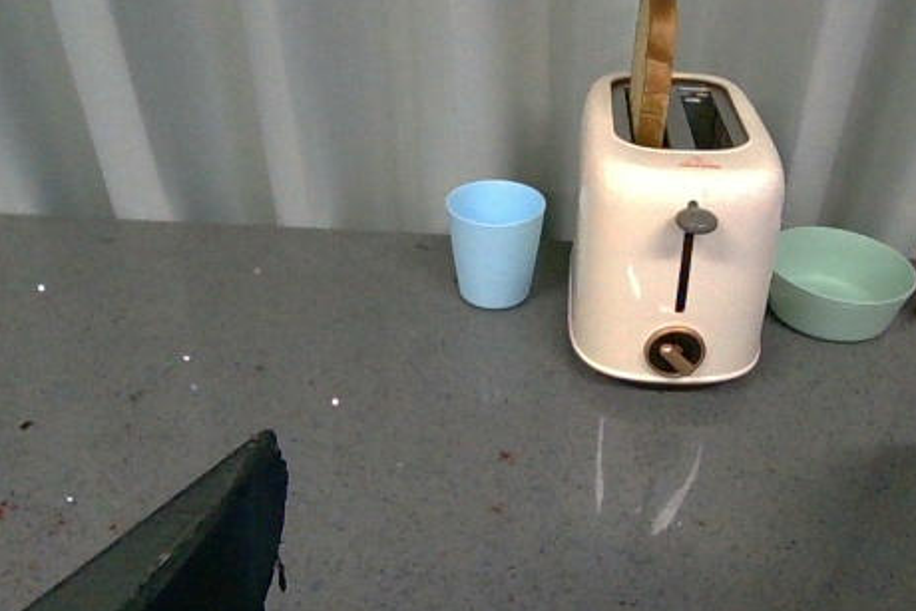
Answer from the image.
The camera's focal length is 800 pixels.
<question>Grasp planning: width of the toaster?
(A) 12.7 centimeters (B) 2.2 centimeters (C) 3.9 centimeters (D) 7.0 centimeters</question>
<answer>(A) 12.7 centimeters</answer>
